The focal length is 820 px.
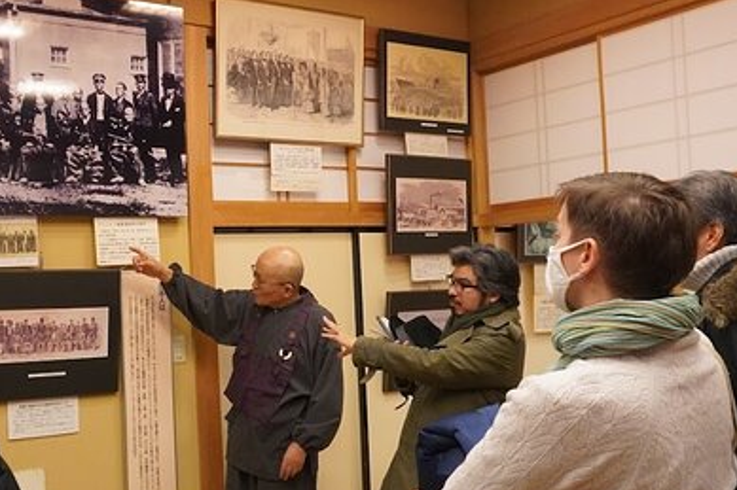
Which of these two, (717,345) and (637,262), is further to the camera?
(717,345)

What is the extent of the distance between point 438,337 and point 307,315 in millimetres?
510

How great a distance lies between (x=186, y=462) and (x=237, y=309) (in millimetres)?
676

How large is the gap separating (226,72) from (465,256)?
1.39 metres

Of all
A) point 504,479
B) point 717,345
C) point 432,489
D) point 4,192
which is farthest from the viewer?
point 4,192

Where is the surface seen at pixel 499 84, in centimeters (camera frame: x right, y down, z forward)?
(66, -82, 432)

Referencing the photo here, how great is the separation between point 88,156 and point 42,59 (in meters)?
0.39

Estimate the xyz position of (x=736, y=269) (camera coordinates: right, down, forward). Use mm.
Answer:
(765, 53, 1809)

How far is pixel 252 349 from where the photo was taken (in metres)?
3.20

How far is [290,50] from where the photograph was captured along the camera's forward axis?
3.68 meters

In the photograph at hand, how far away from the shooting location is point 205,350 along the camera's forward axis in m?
3.36

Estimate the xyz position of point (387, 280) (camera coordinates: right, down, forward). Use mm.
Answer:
(86, 177, 4027)

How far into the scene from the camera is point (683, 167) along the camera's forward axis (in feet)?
11.6

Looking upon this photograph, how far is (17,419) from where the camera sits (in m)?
2.88

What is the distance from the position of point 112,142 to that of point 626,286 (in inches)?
94.9

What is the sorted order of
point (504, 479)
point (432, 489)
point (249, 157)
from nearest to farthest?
point (504, 479)
point (432, 489)
point (249, 157)

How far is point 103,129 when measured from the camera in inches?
123

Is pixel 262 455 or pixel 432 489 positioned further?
pixel 262 455

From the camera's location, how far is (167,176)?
10.8 ft

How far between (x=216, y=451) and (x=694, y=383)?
98.4 inches

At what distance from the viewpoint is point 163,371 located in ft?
10.6

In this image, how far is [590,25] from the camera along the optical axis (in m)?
3.80

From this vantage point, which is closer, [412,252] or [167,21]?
[167,21]
